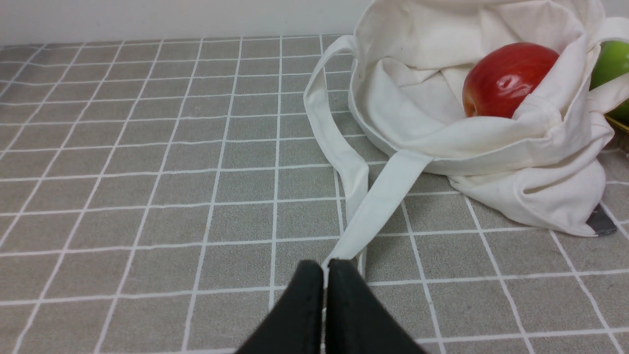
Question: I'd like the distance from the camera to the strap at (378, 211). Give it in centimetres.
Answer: about 28.6 centimetres

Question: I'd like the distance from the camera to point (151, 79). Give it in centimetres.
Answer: about 46.6 centimetres

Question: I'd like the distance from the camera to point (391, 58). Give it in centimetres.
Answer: about 42.6 centimetres

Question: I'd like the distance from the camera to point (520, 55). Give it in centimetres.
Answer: about 33.4 centimetres

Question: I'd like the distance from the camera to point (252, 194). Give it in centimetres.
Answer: about 33.7 centimetres

